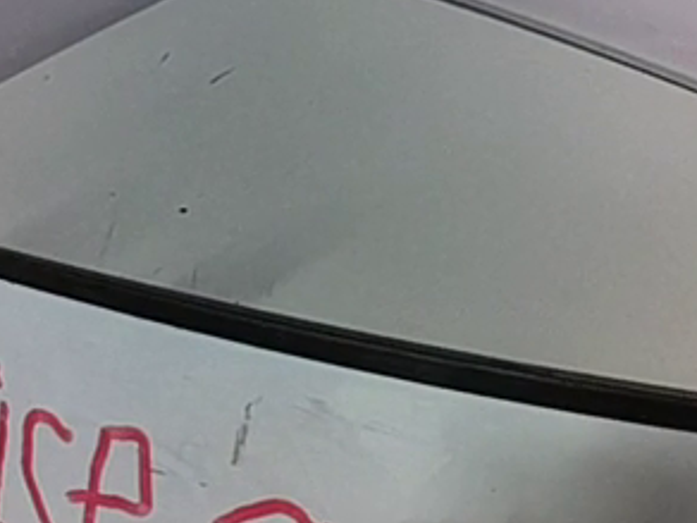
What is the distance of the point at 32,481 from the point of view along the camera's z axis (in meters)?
0.166

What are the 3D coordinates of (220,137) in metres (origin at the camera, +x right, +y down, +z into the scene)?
(-0.083, -0.080, 0.526)

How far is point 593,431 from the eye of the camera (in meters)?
0.126

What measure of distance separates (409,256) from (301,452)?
0.965 ft

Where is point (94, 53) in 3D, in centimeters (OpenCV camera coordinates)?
(-20.7, -16.5, 63.1)

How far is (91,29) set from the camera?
667mm

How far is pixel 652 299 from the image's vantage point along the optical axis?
15.48 inches

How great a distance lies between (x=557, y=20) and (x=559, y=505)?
564 mm

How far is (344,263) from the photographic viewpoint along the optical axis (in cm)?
43.2

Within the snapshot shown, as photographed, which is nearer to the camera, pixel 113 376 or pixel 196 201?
pixel 113 376

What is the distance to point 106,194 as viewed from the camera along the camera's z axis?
493 millimetres

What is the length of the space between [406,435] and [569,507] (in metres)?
0.030

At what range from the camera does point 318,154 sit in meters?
0.504

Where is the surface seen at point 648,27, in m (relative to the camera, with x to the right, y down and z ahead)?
(0.224, -0.172, 0.568)

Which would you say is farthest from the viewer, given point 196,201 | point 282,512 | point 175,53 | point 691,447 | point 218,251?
point 175,53

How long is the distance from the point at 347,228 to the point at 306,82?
0.160 meters

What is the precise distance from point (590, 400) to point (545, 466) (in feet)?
0.045

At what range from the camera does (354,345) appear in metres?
0.137

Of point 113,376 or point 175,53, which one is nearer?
point 113,376

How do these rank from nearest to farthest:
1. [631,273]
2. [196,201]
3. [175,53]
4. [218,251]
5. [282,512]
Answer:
[282,512], [631,273], [218,251], [196,201], [175,53]

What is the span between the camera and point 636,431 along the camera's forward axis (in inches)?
4.87

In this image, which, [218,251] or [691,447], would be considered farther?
[218,251]
